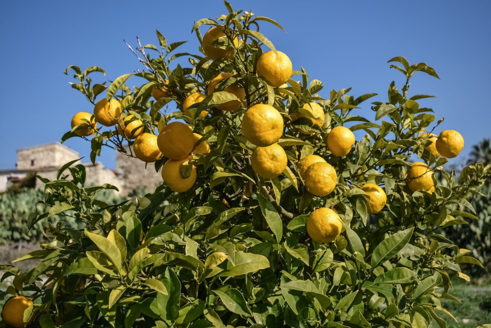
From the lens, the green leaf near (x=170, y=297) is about one hundred seven centimetres away.
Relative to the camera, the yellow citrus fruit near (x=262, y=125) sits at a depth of one hundred six centimetres.
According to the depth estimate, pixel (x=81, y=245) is one hundred twenty-six centimetres from the camera.
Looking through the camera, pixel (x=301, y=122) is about one hundred thirty centimetres away.
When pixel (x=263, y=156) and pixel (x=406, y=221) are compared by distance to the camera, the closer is pixel (x=263, y=156).
